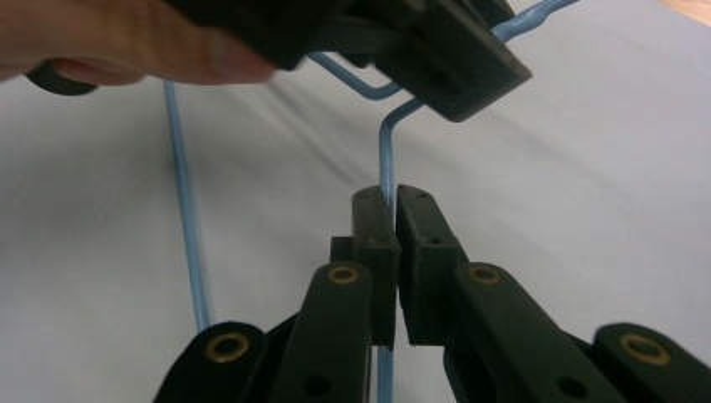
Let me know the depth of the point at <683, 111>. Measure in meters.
0.179 meters.
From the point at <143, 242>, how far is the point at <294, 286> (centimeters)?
7.0 centimeters.
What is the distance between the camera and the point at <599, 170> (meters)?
0.167 meters.
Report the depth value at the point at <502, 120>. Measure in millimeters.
180 millimeters.
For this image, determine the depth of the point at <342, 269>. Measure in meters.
0.071 meters.
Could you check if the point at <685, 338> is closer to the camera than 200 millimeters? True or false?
True.
